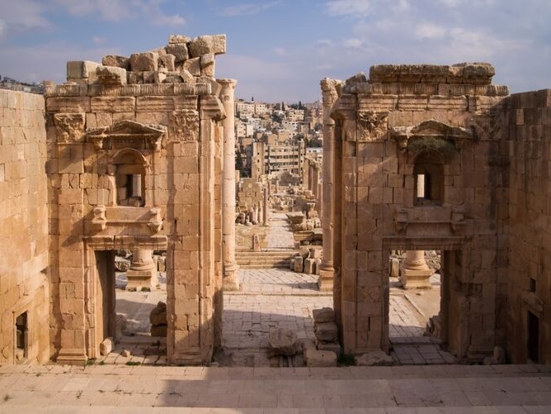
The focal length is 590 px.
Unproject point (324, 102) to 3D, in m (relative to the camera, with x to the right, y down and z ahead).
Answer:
(1.71, -3.62, 20.45)

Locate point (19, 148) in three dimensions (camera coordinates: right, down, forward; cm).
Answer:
(-529, -121, 1213)

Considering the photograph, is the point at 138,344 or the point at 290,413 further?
the point at 138,344

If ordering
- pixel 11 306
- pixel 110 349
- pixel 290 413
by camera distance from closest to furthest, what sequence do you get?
pixel 290 413 < pixel 11 306 < pixel 110 349

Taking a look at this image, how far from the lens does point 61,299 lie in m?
13.6

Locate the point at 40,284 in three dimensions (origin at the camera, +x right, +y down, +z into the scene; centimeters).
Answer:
(-528, 174, 1320)

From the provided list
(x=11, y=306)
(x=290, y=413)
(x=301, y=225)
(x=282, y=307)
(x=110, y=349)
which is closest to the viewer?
(x=290, y=413)

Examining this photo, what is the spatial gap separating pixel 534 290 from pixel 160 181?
28.1 ft

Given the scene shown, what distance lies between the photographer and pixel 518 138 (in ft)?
43.8

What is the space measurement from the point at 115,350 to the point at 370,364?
243 inches

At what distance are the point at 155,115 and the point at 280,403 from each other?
22.9 ft

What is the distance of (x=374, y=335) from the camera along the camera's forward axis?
1380 cm

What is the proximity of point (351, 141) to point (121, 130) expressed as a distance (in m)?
5.21

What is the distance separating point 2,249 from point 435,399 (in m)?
8.54

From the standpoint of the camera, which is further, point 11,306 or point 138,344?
point 138,344

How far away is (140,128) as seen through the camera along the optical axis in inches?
512

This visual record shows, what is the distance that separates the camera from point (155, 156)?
43.3ft

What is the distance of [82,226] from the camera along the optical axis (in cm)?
1347

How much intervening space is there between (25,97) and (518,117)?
10839mm

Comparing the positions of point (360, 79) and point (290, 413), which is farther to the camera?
point (360, 79)

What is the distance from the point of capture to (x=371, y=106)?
13414mm

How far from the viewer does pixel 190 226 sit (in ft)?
43.7

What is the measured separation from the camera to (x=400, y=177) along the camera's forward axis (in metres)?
13.5
